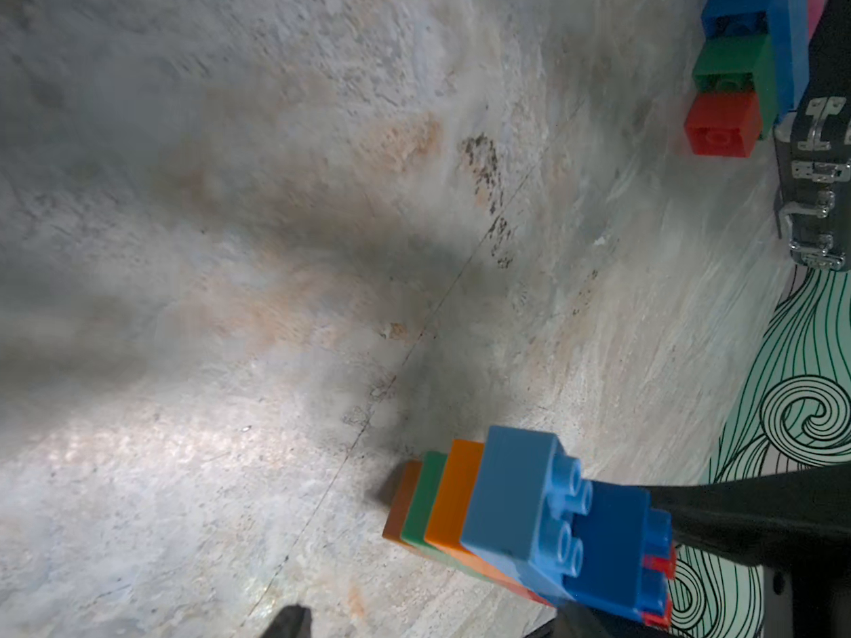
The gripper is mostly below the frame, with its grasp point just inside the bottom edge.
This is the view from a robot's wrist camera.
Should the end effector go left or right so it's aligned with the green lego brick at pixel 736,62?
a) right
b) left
a
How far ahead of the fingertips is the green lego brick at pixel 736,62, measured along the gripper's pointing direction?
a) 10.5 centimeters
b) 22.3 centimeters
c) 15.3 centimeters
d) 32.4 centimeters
b
